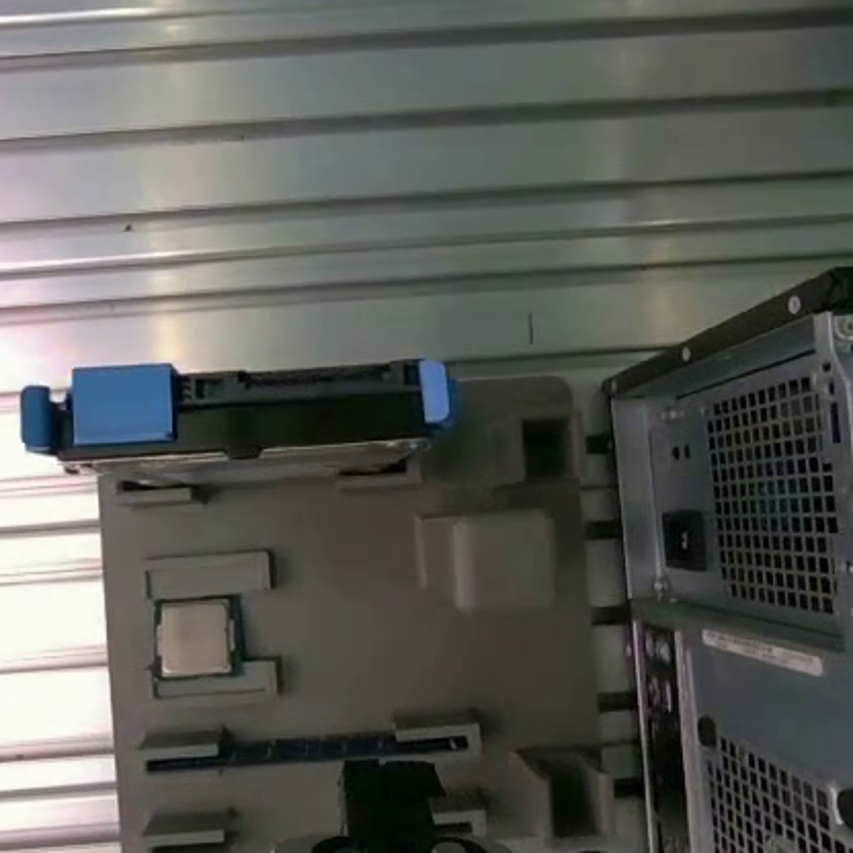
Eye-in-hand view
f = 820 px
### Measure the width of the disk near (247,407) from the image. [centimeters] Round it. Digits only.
2

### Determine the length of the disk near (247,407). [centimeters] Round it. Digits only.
11

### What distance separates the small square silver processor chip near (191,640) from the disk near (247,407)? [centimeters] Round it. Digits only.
16

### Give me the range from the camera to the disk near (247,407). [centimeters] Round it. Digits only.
22

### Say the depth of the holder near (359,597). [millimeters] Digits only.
365

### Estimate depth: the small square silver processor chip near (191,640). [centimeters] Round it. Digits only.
35

